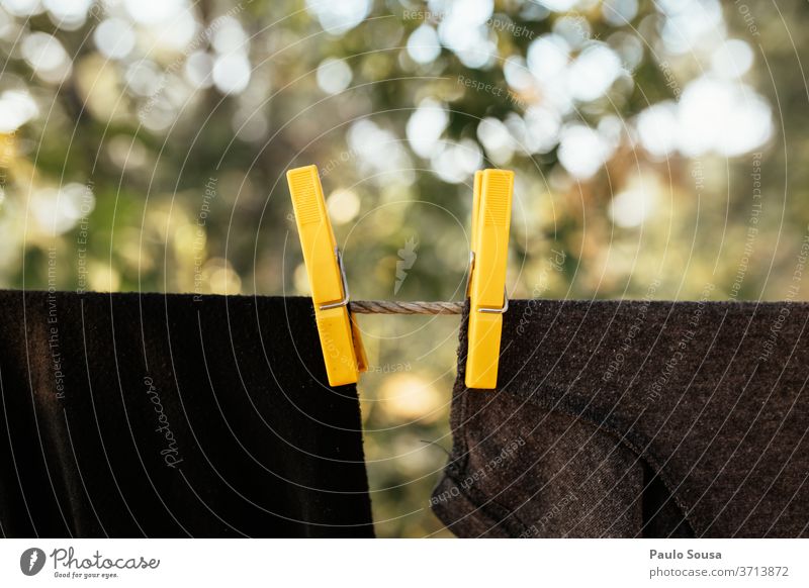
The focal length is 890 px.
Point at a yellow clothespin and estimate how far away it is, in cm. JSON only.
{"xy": [327, 279], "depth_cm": 29.2}
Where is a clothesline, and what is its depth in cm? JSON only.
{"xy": [405, 307], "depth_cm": 29.9}
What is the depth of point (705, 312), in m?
0.313
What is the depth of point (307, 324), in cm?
31.1
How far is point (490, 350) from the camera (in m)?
0.298
